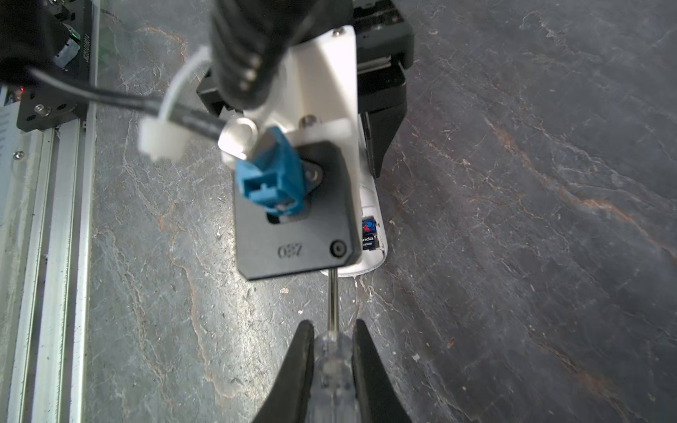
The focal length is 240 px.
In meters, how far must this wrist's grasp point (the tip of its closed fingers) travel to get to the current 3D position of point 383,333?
0.087

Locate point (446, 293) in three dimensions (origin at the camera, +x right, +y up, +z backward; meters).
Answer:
(0.081, -0.061, -0.169)

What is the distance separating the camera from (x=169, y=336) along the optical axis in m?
0.180

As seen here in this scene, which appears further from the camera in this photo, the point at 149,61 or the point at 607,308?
the point at 149,61

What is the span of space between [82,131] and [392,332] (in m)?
0.366

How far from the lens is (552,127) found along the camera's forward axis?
0.200 m

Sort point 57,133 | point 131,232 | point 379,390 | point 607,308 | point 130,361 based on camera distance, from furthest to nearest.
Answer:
point 57,133, point 131,232, point 130,361, point 607,308, point 379,390

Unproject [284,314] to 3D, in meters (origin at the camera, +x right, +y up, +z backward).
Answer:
(-0.036, -0.078, -0.176)

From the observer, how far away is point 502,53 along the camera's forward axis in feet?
0.750

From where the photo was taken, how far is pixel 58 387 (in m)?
0.178

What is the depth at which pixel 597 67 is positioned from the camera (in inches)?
8.37

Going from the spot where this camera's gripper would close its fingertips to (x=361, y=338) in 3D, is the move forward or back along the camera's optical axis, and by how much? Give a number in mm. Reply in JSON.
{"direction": "back", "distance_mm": 20}

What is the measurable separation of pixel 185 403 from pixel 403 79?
23.5 centimetres

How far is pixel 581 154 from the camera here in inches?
7.47

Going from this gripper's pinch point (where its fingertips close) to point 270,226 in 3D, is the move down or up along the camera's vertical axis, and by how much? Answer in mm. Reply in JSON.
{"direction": "up", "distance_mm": 45}

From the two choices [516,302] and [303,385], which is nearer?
[303,385]

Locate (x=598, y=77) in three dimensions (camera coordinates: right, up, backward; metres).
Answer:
(0.235, 0.103, -0.210)

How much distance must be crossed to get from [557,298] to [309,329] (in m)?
0.181

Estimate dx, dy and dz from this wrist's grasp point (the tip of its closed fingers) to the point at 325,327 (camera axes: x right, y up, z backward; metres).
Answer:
(-0.004, -0.034, -0.076)

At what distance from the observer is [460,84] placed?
0.223 m

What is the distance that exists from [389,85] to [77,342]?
0.940 feet

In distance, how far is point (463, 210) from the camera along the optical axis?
0.610 feet

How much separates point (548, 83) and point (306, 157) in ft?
0.875

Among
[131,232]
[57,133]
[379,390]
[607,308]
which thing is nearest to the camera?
[379,390]

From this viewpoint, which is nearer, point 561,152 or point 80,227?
point 561,152

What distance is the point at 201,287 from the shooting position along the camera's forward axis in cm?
18.9

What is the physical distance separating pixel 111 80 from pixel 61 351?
26.3 cm
